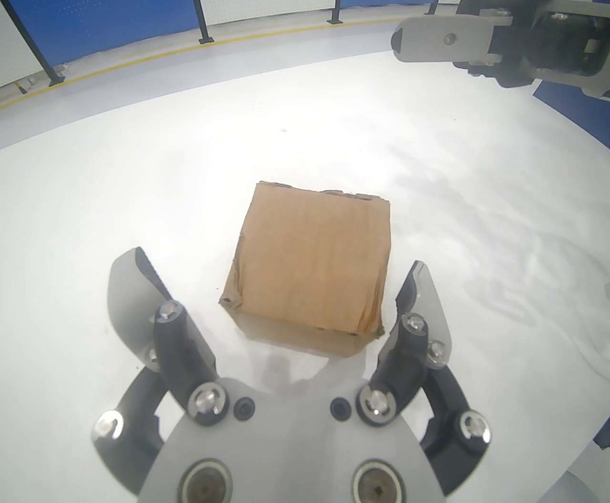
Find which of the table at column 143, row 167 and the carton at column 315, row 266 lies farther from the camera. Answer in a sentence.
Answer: Between the table at column 143, row 167 and the carton at column 315, row 266, the greater distance from the camera belongs to the table.
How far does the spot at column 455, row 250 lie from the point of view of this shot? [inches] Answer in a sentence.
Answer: From the look of it, the spot at column 455, row 250 is 8.4 inches from the camera.
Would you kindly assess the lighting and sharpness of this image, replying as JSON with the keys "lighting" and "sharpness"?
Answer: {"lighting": "bright", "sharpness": "slightly soft"}
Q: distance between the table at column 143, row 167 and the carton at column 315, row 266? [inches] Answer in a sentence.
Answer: The 3D distance between the table at column 143, row 167 and the carton at column 315, row 266 comes to 11.0 inches.
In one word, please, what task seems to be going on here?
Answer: Grasping
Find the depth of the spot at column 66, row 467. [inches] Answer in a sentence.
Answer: Looking through the camera, the spot at column 66, row 467 is about 5.0 inches away.
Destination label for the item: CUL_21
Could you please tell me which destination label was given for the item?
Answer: CUL_21
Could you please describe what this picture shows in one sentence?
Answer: A worn brown cardboard box sits on a white surface between the open fingers of a robotic gripper, with part of another mechanical device at the upper right.
